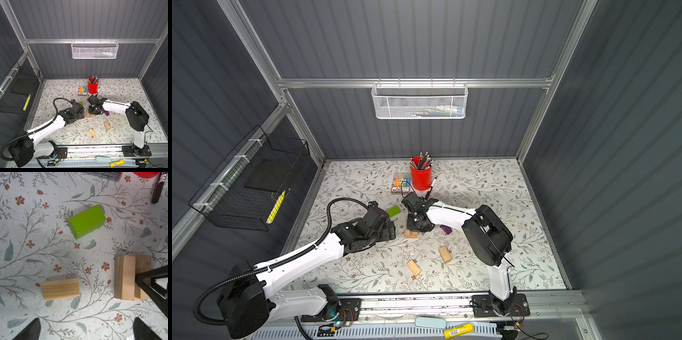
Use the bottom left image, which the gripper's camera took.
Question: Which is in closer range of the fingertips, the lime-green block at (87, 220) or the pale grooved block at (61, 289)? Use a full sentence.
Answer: Of the lime-green block at (87, 220) and the pale grooved block at (61, 289), the one the claw is nearest to is the pale grooved block.

